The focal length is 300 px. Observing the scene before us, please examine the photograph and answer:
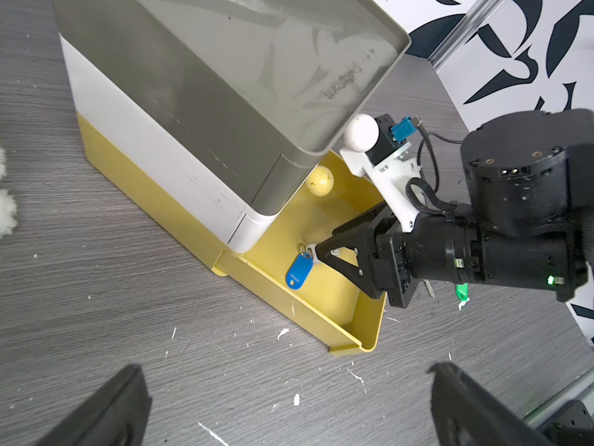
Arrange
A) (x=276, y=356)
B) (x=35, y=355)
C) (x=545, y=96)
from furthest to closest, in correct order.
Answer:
(x=545, y=96) → (x=276, y=356) → (x=35, y=355)

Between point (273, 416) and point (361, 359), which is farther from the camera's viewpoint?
point (361, 359)

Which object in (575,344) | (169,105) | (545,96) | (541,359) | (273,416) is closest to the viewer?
(169,105)

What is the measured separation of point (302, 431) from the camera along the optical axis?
1.002ft

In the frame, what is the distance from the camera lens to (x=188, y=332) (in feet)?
0.962

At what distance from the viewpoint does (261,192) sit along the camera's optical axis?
0.211m

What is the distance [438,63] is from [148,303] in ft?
3.037

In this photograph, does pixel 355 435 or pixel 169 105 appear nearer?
pixel 169 105

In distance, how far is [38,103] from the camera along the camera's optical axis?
31.3 centimetres

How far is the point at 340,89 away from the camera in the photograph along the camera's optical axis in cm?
20.4

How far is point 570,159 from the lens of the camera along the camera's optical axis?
0.584 feet

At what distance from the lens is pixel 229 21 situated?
180 mm

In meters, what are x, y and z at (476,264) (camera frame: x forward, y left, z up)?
(0.242, -0.139, -0.030)

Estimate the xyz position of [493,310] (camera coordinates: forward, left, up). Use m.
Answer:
(0.511, -0.318, -0.131)

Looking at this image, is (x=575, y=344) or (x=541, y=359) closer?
(x=541, y=359)

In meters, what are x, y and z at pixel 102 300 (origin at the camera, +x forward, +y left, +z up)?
(0.271, 0.178, -0.066)

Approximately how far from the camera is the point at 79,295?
0.868 ft

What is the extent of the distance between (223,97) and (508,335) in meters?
0.554

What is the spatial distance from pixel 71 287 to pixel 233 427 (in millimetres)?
188

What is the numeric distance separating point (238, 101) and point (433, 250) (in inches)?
7.49

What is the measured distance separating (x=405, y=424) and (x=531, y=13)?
0.830 meters

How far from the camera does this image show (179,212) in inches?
11.19

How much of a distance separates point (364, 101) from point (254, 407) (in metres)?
0.273
